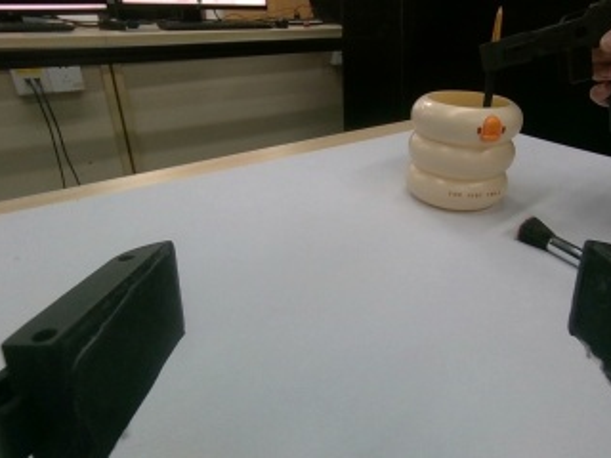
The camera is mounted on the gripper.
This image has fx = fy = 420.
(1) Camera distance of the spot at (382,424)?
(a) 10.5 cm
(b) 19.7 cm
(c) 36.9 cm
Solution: (b)
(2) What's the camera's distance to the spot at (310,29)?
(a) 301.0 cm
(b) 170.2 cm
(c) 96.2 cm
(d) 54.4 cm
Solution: (b)
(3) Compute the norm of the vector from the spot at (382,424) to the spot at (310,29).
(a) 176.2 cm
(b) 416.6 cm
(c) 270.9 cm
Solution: (a)
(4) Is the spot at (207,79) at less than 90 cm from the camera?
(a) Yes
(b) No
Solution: (b)
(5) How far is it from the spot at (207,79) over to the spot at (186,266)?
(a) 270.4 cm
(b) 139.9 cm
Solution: (b)
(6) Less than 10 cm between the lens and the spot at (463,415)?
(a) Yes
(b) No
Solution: (b)
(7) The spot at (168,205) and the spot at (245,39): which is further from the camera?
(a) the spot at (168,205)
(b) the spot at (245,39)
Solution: (b)
